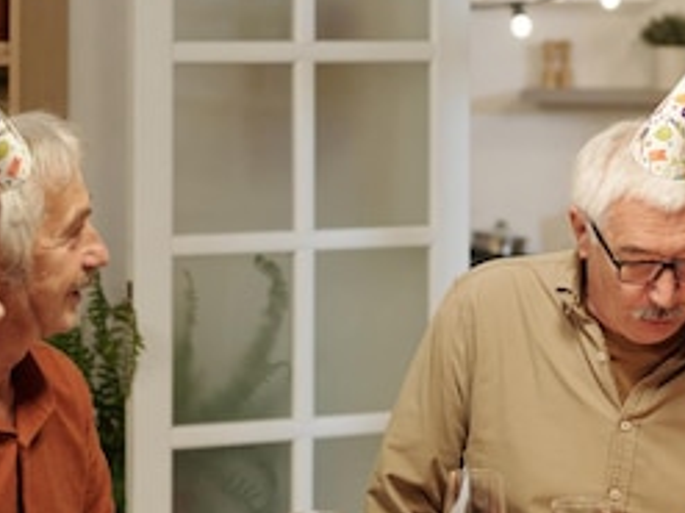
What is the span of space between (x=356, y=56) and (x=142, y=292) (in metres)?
0.65

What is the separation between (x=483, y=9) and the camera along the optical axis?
781 cm

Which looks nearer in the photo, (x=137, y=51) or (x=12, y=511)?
(x=12, y=511)

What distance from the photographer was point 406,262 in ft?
15.4

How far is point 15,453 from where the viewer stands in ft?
9.21

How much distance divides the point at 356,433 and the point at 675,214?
5.46ft

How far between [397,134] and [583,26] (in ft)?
10.5

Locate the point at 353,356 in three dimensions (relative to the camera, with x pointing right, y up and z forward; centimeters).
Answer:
(2, -21, 470)

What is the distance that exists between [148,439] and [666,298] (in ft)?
5.40

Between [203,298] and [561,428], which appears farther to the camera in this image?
[203,298]

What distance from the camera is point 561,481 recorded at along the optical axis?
3.22 meters

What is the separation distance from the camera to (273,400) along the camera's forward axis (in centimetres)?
466

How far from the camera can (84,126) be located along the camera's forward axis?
4.84 meters

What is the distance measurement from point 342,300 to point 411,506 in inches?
55.3

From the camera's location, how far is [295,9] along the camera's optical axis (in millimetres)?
4612

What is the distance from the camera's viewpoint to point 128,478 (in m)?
4.53

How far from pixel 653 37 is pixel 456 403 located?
445cm

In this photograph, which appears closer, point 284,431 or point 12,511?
point 12,511

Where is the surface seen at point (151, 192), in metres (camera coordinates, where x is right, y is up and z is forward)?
(-0.38, 0.13, 4.49)

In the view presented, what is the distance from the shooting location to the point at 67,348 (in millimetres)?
4515

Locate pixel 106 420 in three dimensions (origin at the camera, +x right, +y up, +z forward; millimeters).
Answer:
(-474, -330, 4617)
